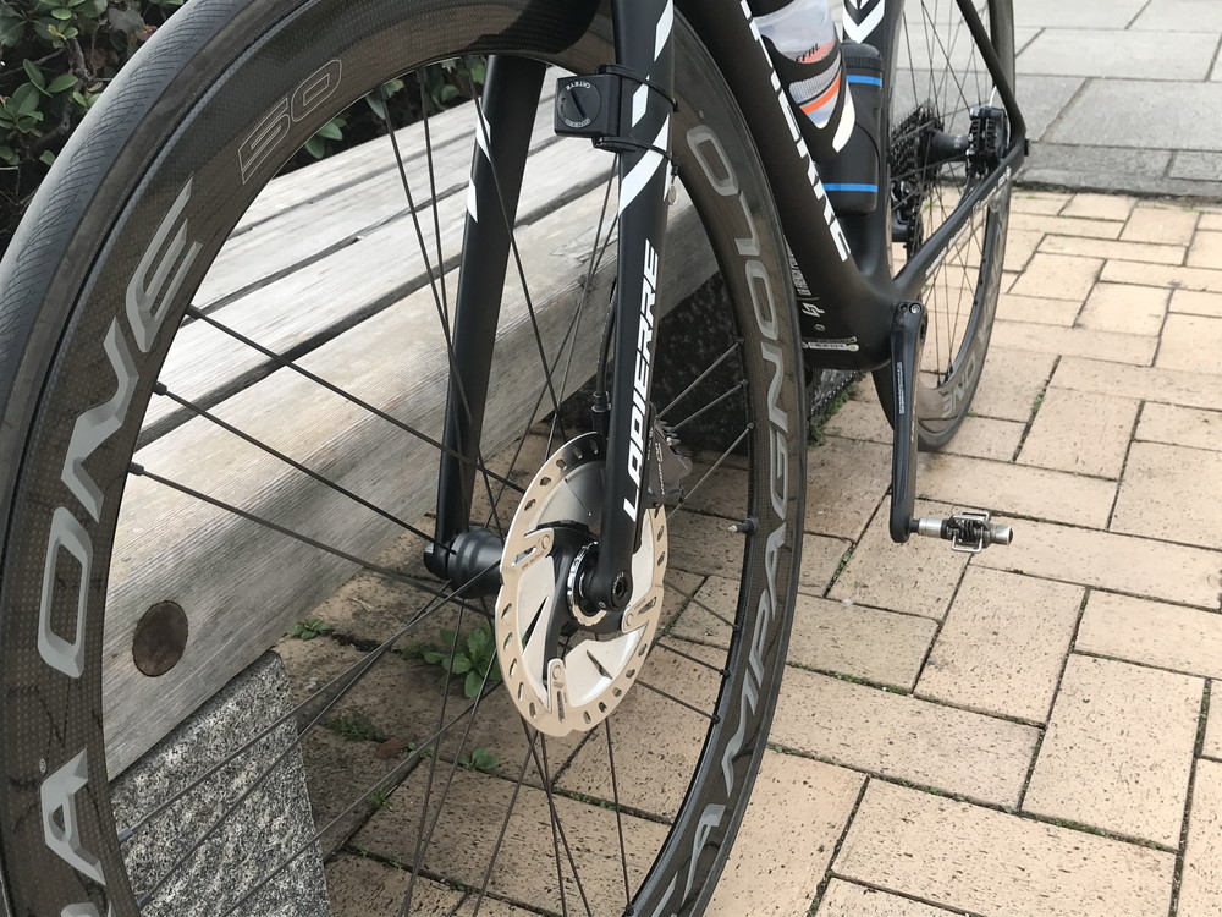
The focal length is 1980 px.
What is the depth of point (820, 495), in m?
1.820
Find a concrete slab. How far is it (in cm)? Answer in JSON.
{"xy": [1118, 750], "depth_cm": 143.0}
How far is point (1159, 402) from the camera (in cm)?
194.3
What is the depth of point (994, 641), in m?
1.571
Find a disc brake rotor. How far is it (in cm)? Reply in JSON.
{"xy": [545, 609], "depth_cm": 108.0}
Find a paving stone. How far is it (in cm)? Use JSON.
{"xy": [518, 840], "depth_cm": 139.2}
